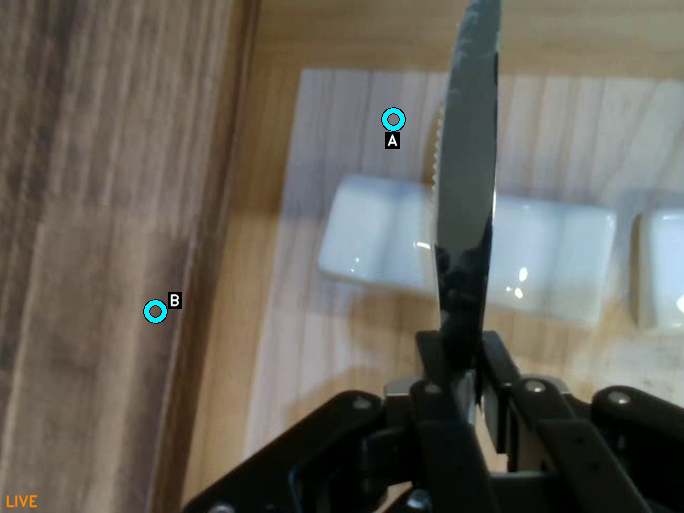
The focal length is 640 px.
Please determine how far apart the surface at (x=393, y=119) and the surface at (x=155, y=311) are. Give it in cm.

My estimate is 14.6 cm.

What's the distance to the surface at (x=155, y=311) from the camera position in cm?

Roughly 18.0 cm from the viewpoint.

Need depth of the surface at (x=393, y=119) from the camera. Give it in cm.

Looks like 28.1 cm.

